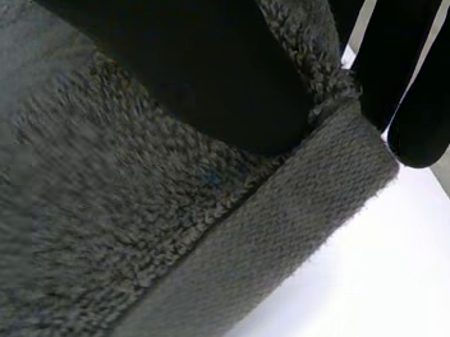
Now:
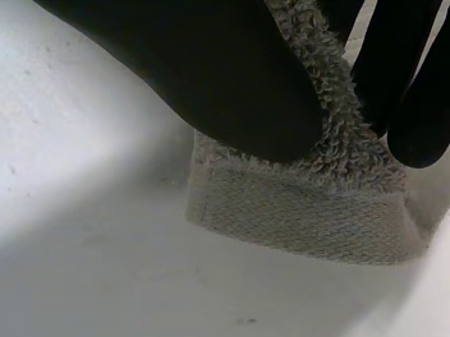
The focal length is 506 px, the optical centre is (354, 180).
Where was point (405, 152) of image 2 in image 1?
moved
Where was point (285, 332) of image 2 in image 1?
out of view
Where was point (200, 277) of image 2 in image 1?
out of view
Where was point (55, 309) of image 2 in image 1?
out of view
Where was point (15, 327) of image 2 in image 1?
out of view
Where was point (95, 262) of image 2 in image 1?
out of view
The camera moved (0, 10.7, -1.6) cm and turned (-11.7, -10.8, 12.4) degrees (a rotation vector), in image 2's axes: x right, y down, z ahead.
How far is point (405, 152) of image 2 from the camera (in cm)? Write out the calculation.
Match in image 1: it moved, so can't triangulate
Estimated depth ≈ 12.7 cm
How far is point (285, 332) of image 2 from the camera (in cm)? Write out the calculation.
Match in image 1: out of view, so can't triangulate
Estimated depth ≈ 14.5 cm
